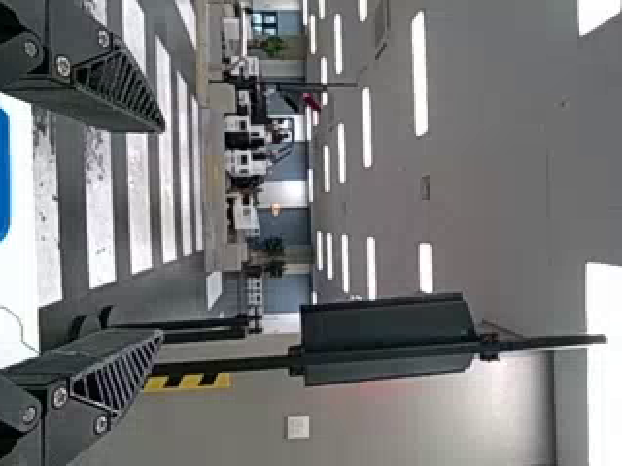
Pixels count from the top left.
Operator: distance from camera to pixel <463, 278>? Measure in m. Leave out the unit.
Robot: 3.53
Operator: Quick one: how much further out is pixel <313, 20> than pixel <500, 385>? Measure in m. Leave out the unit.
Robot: 7.52
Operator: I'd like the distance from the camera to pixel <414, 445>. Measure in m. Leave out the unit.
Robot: 2.33
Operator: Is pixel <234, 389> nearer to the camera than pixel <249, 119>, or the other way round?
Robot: pixel <234, 389>
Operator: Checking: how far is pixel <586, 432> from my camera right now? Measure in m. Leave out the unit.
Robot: 2.18
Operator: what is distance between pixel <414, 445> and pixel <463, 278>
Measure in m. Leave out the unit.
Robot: 1.61
